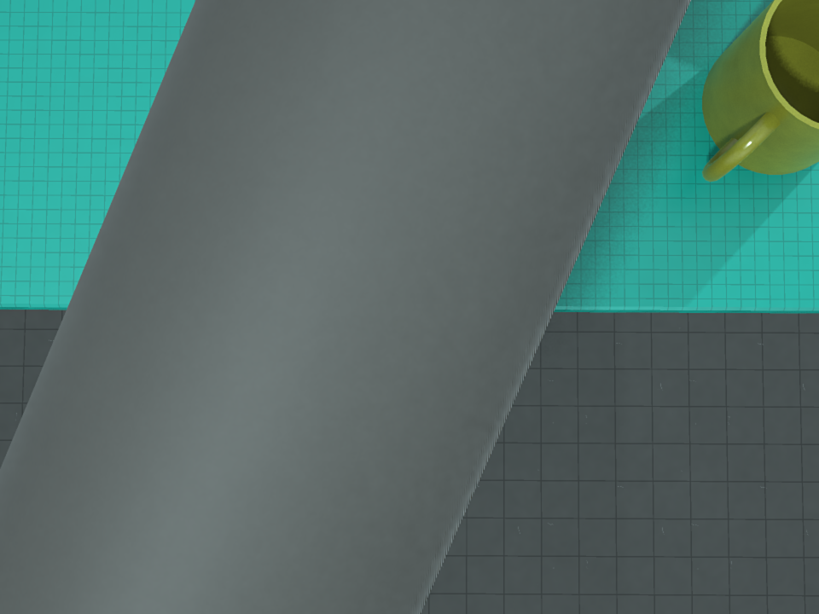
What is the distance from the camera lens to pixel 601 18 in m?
0.157

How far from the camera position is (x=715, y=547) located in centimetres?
153.1

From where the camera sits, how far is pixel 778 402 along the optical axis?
1.546 metres

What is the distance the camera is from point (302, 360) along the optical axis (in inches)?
5.99

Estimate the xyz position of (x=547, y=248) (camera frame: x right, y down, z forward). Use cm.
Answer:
(2.3, -1.0, 16.8)

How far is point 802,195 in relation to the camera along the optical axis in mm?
631

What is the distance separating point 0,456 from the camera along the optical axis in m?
1.544

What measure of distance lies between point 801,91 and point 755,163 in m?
0.060

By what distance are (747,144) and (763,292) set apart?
121 mm

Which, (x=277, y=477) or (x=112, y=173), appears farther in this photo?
(x=112, y=173)

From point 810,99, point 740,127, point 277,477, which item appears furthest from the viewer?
point 810,99

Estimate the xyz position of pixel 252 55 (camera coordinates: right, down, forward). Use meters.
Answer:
(-0.024, -0.039, 0.156)

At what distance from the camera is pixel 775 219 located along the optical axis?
630 millimetres

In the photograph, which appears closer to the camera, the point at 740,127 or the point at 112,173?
the point at 740,127

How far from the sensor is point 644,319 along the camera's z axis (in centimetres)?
155.6

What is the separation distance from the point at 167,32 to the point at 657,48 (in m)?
0.523

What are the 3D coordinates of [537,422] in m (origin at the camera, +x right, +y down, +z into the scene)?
(0.195, 0.176, 1.545)

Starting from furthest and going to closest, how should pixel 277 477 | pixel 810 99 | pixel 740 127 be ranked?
pixel 810 99, pixel 740 127, pixel 277 477

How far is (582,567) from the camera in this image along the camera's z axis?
1.530 meters

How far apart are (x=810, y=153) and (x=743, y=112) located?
4.4cm

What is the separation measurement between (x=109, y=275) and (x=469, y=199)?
0.198 feet

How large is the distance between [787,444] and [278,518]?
152.0cm

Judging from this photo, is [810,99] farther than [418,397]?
Yes
